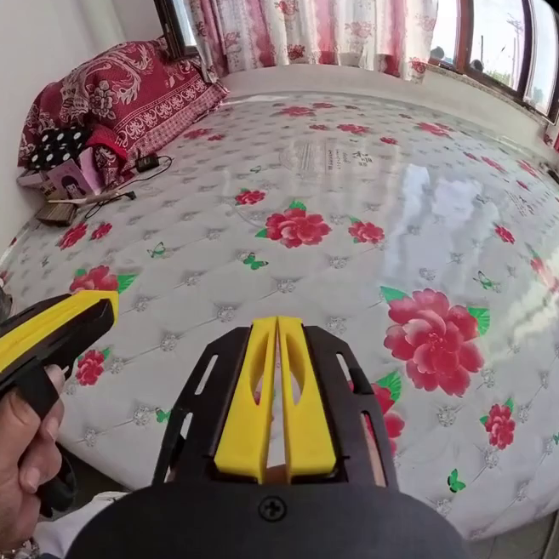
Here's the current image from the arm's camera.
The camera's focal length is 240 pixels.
Prompt: What is the depth value of the spot at pixel (99, 156)? Report lengths in meters.
Response: 0.810

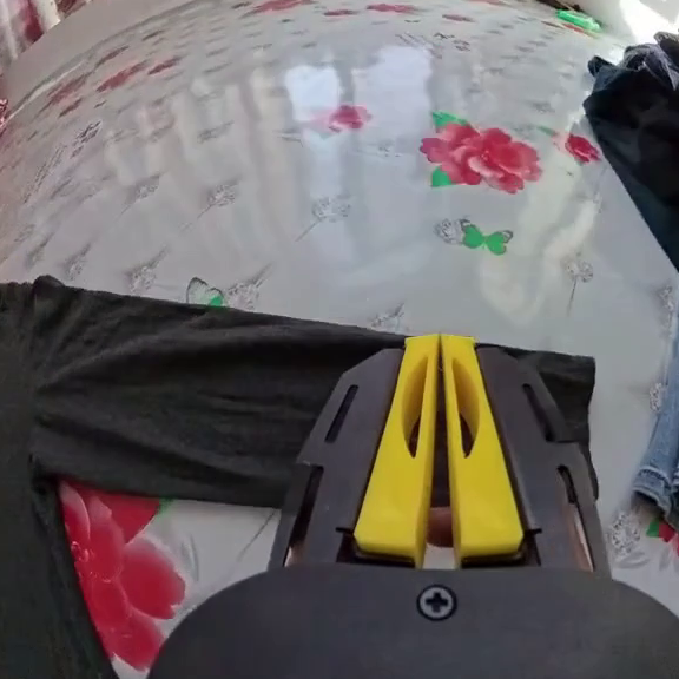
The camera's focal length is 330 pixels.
Prompt: What is the depth value of the spot at pixel (657, 257)? Report lengths in meters.
Response: 0.258

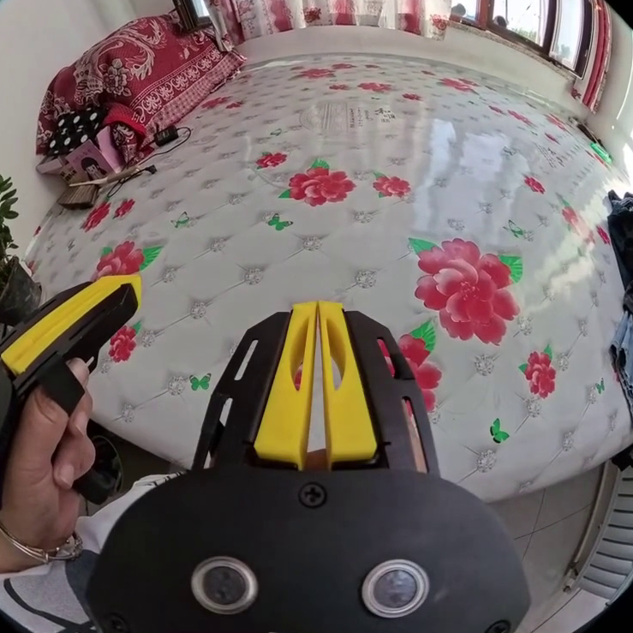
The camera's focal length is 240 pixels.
Prompt: What is the depth value of the spot at pixel (485, 232)? Report lengths in meters.
Response: 0.444

